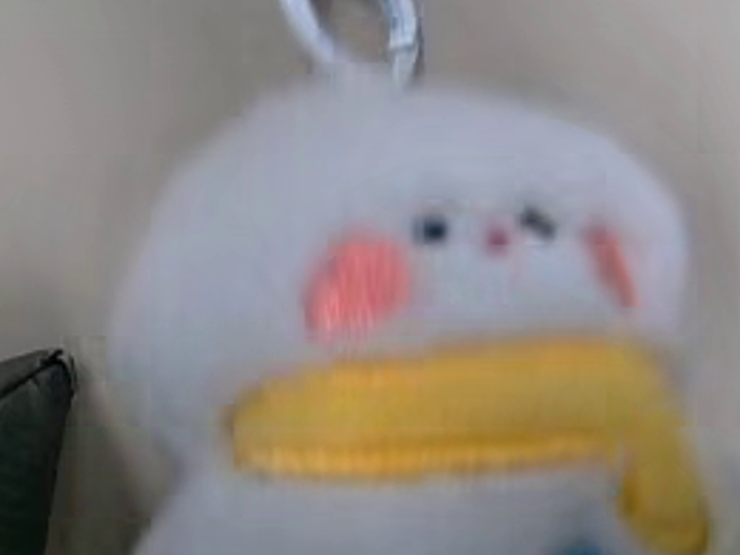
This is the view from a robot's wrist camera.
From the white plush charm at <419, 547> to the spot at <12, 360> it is 1.8 in.
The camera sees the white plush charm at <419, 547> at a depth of 3.1 in.
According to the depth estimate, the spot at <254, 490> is 3.4 in from the camera.
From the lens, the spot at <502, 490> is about 3.4 in away.
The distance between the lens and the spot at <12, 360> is 4.1 in.
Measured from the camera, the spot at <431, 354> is 3.5 in away.
